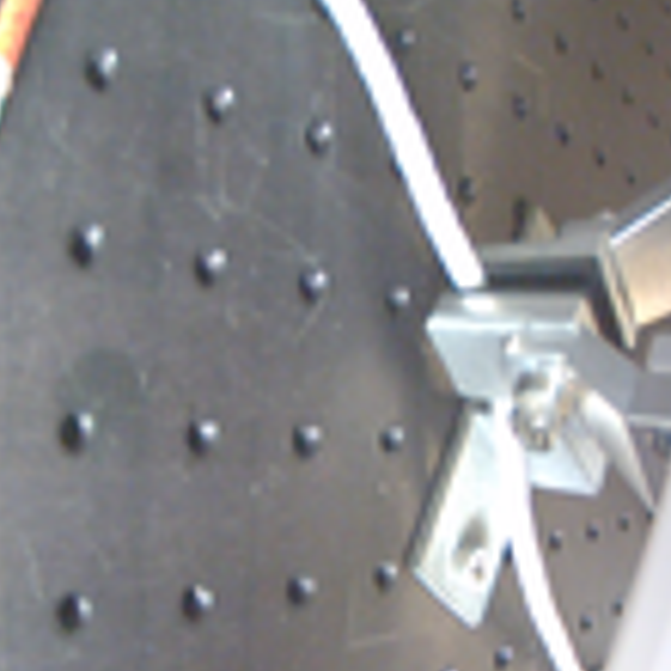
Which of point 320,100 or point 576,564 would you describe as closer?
point 320,100

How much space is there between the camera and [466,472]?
16.7 centimetres

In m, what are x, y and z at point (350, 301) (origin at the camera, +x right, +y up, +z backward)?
(0.003, 0.006, -0.149)

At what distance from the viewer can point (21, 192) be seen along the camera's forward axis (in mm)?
105

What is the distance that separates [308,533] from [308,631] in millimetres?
17

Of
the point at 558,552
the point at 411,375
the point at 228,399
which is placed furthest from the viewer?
the point at 558,552

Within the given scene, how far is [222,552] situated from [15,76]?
8.0 cm

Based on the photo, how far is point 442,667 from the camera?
16.5 cm

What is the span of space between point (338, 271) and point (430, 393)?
3.6 cm

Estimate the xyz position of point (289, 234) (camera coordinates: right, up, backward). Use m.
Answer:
(-0.010, 0.016, -0.139)

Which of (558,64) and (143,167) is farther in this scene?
(558,64)

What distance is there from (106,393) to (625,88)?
0.700 ft

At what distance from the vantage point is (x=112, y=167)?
11.6cm

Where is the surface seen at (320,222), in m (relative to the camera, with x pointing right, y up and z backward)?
(-0.003, 0.019, -0.144)

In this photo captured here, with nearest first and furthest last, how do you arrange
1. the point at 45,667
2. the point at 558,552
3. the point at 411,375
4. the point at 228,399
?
the point at 45,667
the point at 228,399
the point at 411,375
the point at 558,552

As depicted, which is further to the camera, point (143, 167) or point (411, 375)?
point (411, 375)

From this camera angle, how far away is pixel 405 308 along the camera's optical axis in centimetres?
15.9

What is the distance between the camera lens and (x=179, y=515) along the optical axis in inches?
4.82

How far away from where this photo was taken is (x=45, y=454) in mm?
107

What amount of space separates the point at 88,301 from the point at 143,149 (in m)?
0.025

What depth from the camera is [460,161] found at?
171mm

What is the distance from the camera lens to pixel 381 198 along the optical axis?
155 mm

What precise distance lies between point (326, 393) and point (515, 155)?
86mm
